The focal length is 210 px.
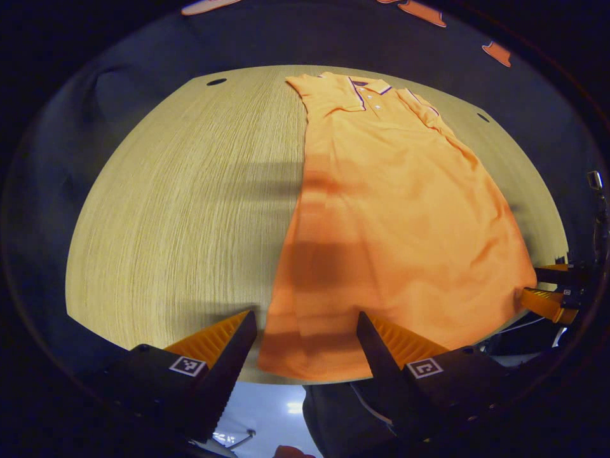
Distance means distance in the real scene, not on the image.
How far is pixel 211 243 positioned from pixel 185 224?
4.2 cm

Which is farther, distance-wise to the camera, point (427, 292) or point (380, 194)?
point (380, 194)

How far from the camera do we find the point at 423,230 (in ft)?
0.602

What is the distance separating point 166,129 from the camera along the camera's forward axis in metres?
0.265

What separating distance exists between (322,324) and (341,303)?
0.081 feet

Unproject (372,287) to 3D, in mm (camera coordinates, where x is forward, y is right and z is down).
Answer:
(159, 57, 56)

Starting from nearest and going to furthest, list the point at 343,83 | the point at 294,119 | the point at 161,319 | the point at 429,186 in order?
the point at 161,319
the point at 429,186
the point at 294,119
the point at 343,83

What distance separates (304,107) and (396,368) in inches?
14.76

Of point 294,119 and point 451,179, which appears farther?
point 294,119

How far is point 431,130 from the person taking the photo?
0.884 feet

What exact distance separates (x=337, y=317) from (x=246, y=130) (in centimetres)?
28.6

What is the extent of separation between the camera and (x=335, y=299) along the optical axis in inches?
6.13

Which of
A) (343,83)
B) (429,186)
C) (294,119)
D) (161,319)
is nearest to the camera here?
(161,319)

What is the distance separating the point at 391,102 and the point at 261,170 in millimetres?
323

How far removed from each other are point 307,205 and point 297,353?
0.152 metres

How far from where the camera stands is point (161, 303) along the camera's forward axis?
149 millimetres

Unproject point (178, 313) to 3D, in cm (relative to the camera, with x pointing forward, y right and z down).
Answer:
(14.8, -11.8, 8.8)

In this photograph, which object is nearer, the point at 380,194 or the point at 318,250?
the point at 318,250

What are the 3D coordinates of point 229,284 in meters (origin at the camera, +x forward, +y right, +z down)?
(0.163, -0.067, 0.055)

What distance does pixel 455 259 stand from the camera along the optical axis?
16.9cm

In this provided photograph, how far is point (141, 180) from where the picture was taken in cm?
21.2

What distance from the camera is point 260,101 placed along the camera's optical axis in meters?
0.295

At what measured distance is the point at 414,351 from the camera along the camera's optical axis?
0.083 metres
